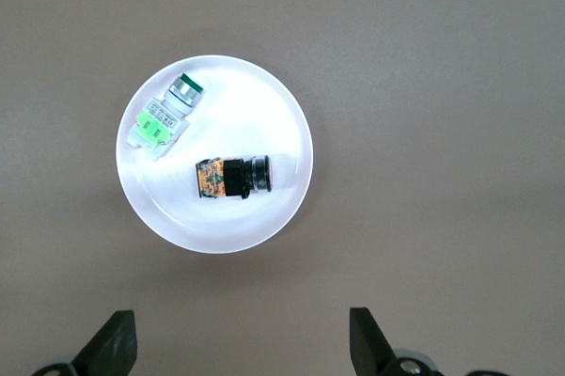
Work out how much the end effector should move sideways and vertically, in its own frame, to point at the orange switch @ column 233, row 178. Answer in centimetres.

left: 1.7 / up: 4.5

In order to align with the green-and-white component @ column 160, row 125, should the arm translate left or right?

left

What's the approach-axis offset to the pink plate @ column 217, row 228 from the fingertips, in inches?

7.9

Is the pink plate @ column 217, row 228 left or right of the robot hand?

left

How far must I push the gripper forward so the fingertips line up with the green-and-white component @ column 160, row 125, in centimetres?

17.3

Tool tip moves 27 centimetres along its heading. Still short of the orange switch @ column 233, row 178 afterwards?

nope

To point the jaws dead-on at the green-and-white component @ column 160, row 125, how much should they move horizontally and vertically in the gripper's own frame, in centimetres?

left: 8.2 / up: 9.2

